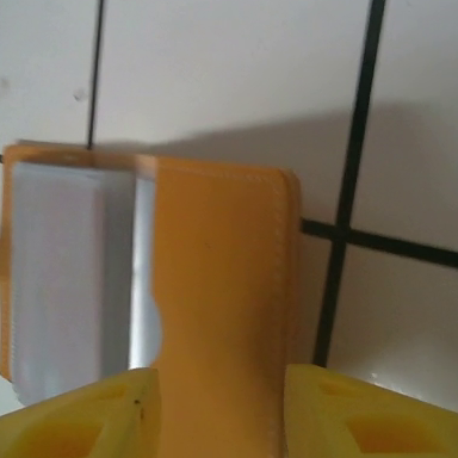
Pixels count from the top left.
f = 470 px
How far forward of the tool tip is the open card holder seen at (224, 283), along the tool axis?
approximately 34 mm
